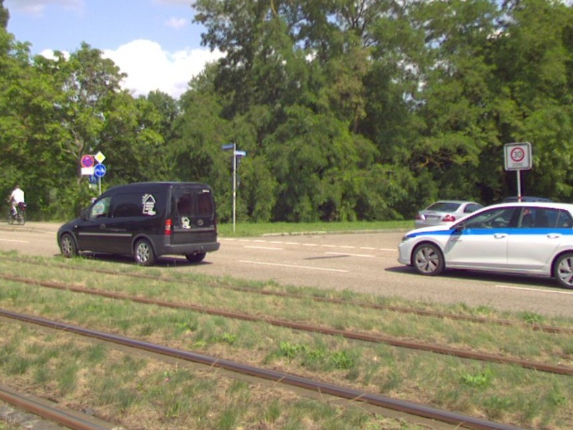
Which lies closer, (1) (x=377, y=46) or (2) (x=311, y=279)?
(2) (x=311, y=279)

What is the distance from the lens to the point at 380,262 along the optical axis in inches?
619

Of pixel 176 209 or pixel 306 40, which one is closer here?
pixel 176 209

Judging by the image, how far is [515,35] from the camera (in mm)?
41901

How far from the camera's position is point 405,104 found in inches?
1644

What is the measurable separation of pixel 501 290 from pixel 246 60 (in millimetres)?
31167

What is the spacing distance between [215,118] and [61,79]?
843 cm

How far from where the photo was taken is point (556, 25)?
42640 millimetres

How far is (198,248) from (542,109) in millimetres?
35733

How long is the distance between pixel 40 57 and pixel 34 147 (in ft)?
23.3

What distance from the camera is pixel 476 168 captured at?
47677 millimetres

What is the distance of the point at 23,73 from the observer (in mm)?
34339

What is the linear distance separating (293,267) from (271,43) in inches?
949

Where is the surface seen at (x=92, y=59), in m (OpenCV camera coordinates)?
(-10.55, -8.22, 35.50)

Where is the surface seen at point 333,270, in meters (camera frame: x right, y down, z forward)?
(0.91, 1.06, 13.57)

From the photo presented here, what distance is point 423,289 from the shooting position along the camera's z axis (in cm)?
1089

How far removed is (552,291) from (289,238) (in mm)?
13632

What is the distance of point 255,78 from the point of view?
36.5 m

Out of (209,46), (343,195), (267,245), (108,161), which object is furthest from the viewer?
(209,46)

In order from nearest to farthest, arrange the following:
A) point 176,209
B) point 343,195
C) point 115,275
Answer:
point 115,275 → point 176,209 → point 343,195

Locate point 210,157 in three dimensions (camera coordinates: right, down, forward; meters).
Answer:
(-4.02, -2.96, 35.19)

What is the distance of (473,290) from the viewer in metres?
10.8
